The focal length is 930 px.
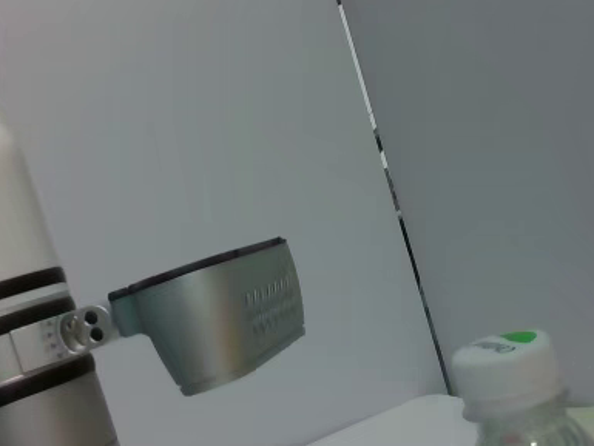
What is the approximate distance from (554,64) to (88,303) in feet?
1.429

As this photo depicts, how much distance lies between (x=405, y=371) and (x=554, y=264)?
9.95 inches

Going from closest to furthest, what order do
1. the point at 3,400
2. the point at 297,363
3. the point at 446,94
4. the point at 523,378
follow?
the point at 523,378 < the point at 3,400 < the point at 446,94 < the point at 297,363

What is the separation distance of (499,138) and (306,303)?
0.259 meters

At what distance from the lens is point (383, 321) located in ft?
2.978

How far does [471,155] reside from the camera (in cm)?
76.9

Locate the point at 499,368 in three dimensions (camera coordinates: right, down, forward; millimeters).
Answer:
(60, 43, 274)

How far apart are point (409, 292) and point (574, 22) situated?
1.236 ft

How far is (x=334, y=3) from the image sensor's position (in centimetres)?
90.1

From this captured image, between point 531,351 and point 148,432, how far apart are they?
0.609 m

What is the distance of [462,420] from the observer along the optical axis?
2.674 feet

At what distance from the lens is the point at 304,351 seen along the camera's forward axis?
2.887 ft

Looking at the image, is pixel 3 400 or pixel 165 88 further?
pixel 165 88

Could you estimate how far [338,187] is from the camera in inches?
35.27

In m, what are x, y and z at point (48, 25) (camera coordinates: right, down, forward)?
(-0.210, -0.168, 0.812)

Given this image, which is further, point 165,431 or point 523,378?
point 165,431

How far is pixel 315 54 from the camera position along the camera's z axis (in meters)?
0.892

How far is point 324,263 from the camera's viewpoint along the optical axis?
88.9cm

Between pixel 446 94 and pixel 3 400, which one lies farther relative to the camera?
pixel 446 94

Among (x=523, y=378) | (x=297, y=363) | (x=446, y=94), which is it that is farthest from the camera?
(x=297, y=363)

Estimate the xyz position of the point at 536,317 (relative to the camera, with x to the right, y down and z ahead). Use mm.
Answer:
(195, 77, 752)

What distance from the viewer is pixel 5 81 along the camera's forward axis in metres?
0.799

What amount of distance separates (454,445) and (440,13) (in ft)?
1.152
